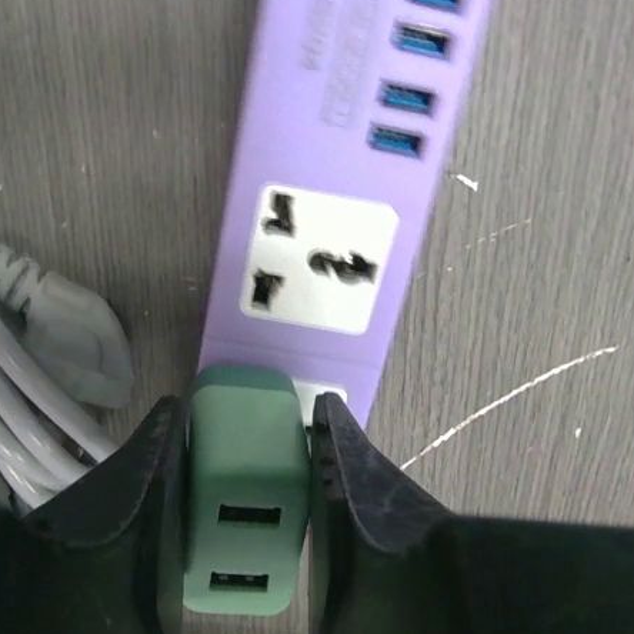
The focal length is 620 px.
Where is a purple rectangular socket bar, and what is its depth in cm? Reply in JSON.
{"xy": [363, 53], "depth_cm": 13.3}
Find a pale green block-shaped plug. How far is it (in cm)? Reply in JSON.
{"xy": [249, 457], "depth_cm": 11.7}
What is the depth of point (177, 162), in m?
0.175
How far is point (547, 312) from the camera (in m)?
0.189
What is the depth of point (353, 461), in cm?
9.8
